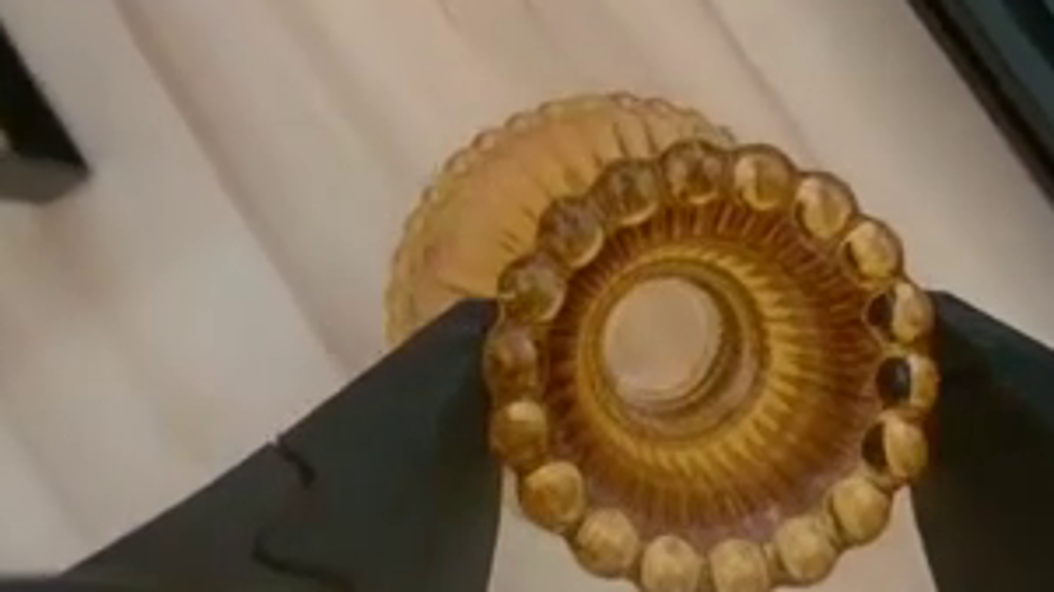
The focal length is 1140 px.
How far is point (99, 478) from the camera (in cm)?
21.0
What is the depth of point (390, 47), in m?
0.22
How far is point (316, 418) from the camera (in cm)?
7.7
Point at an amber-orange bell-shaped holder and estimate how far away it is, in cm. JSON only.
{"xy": [712, 373], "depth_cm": 10.8}
